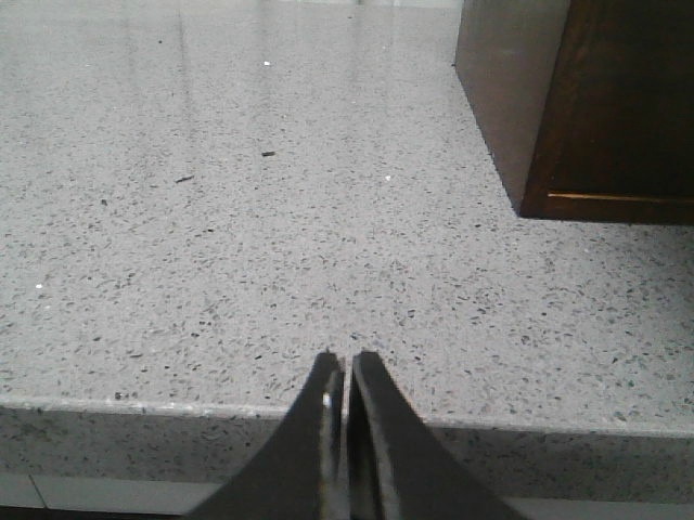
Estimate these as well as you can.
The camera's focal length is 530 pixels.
From the viewpoint of this photo, point 167,369 is 18 centimeters away.
Point 474,165 and point 375,394 sit about 24 centimeters from each other.
From the camera's viewpoint, the farther of point 375,394 and point 299,334 is point 299,334.
Given point 474,165 and point 286,334, the farther one from the lens is point 474,165.
From the viewpoint of this photo, point 442,287 is 22 centimeters away.
